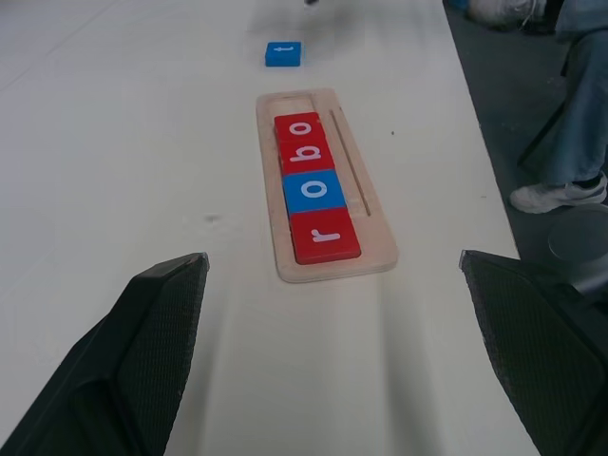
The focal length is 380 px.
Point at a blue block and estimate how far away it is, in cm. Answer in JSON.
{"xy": [315, 190], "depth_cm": 21.4}
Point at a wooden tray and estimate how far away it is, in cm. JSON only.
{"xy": [378, 247], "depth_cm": 19.3}
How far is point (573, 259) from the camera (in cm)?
34.7
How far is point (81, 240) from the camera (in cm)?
20.5
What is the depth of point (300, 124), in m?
0.256
